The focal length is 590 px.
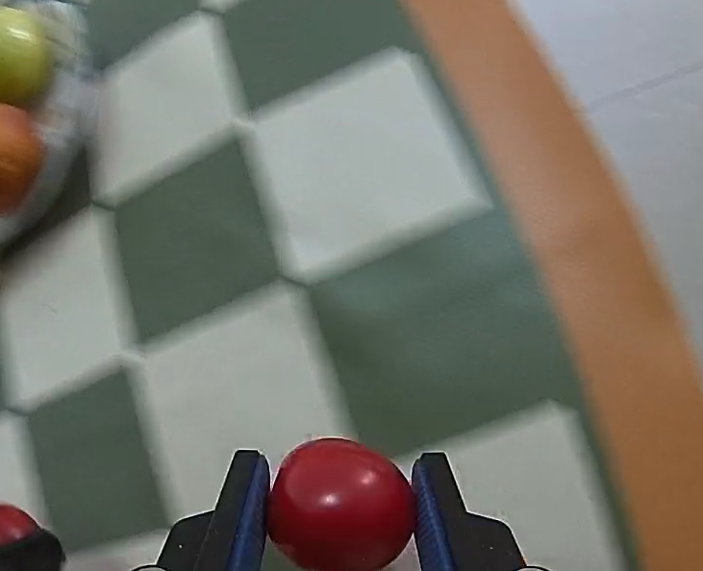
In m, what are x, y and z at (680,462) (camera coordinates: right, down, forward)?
(0.109, 0.057, 0.168)

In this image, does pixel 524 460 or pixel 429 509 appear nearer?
pixel 429 509

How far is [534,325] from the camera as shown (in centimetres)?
19.4

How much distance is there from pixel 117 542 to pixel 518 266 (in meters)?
0.199

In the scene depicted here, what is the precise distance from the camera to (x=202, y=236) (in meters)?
0.241

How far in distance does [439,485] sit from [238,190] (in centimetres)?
17.0

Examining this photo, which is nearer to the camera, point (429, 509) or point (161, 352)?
point (429, 509)

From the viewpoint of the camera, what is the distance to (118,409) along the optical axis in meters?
0.237

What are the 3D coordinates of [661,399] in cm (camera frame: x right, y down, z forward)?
(10.3, 3.6, 17.5)

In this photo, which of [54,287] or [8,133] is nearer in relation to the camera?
[8,133]

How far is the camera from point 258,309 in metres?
0.226

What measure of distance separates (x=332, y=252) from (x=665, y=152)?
0.875 metres

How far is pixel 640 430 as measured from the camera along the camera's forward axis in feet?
0.575

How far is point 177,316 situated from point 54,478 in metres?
0.102

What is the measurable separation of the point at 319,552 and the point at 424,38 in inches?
7.87

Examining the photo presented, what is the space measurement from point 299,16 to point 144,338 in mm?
159

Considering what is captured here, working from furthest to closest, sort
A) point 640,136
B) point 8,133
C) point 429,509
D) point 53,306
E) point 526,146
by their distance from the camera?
1. point 640,136
2. point 53,306
3. point 8,133
4. point 526,146
5. point 429,509

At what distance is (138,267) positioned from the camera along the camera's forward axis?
0.248 meters

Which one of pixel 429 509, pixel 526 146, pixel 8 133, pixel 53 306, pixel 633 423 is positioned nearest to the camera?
pixel 429 509

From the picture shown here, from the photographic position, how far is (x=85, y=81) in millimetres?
250

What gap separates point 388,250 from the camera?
21.5 cm

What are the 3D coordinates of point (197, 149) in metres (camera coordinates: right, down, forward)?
(-0.067, -0.060, 0.251)

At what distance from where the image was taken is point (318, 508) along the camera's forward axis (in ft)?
0.342
